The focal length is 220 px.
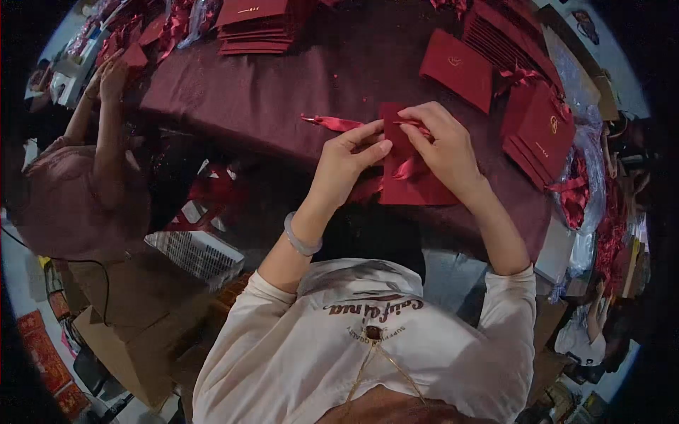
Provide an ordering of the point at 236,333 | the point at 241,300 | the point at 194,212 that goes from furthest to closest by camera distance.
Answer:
the point at 194,212, the point at 241,300, the point at 236,333

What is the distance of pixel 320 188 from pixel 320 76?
0.193 metres

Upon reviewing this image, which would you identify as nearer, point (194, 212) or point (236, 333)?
point (236, 333)

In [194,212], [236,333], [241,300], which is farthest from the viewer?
[194,212]

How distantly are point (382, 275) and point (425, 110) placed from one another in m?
0.338

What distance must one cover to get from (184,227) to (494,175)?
1254mm

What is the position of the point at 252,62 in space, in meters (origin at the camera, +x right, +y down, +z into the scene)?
(-0.143, -0.276, 0.296)

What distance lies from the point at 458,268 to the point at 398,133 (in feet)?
1.412

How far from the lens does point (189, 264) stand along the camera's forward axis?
1.144 metres

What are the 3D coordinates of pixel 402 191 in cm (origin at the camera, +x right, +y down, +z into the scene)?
(9.7, -3.4, 28.8)

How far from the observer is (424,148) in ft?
0.770

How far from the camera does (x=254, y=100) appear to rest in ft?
1.007

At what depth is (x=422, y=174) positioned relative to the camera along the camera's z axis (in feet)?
0.925

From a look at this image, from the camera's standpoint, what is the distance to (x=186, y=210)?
107.5 centimetres

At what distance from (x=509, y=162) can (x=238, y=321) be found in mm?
494

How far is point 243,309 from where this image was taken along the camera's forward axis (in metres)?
0.272

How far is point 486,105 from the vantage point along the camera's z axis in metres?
0.277

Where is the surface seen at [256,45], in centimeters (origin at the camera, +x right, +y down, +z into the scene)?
(-14.1, -31.4, 28.8)

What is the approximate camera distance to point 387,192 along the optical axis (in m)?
0.287

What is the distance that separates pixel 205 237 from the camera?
43.13 inches

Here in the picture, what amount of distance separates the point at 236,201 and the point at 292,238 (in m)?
0.915
